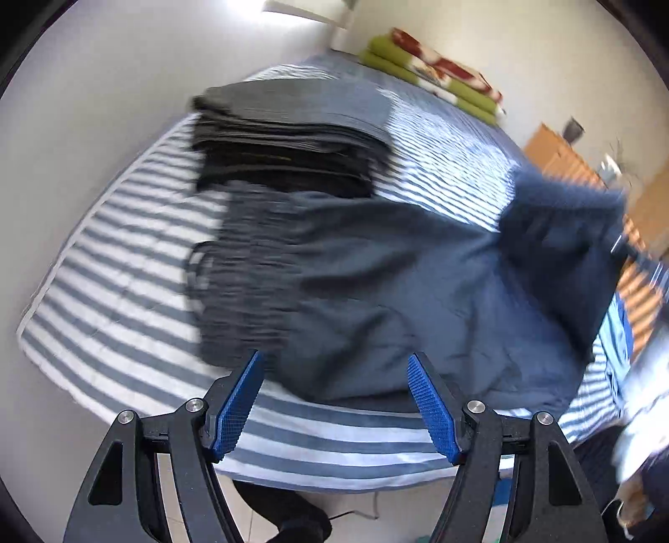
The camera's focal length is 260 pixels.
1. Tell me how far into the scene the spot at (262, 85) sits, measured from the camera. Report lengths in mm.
295 millimeters.
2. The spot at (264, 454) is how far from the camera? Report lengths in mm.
138 millimeters.
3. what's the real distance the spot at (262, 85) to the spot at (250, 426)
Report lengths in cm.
42.1 centimeters.
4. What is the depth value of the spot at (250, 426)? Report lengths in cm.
14.6 centimeters.
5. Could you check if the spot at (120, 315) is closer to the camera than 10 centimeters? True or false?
False.
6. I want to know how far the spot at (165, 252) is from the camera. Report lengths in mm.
191 millimeters.
